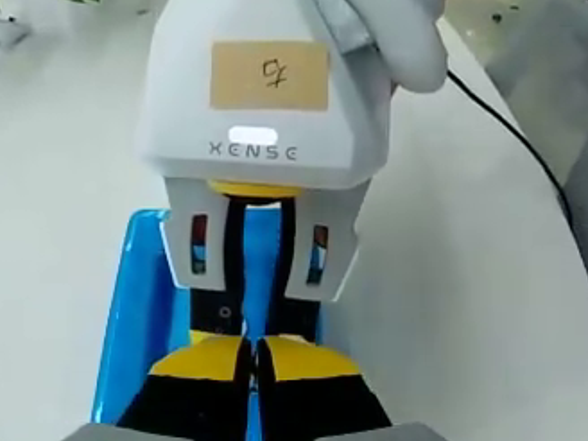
Query: Checking: how far is the small beige label seen at (269, 76) from the blue container seen at (149, 312) in m? Number only.
Result: 0.214
Query: If you measured the small beige label seen at (269, 76) with a tape, what would you get along its longest side in m? Number only.
Result: 0.025
Query: what is distance of the small beige label seen at (269, 76) to the camera
Answer in m. Number only.
Result: 0.079
Query: Tell me how far into the scene the blue container seen at (149, 312) sits, measured from the camera. Answer in m. Number only.
Result: 0.240
